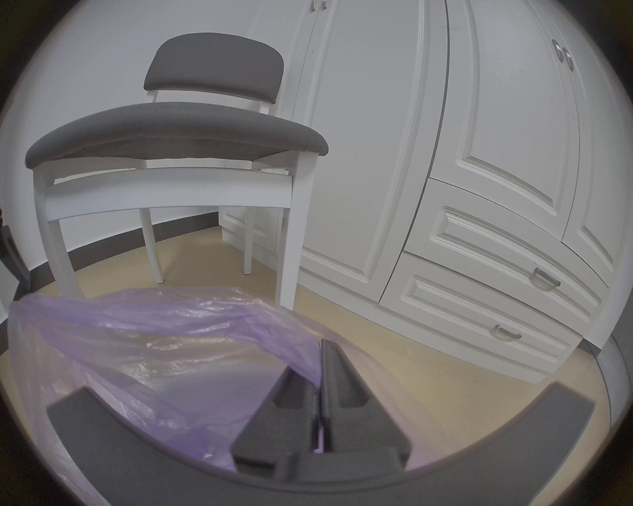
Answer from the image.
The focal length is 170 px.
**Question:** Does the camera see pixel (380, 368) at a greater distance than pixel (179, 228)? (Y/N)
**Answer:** N

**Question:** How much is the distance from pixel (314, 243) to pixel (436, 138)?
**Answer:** As the crow flies, pixel (314, 243) to pixel (436, 138) is 0.430 m.

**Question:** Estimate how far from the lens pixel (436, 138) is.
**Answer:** The depth of pixel (436, 138) is 0.279 m.

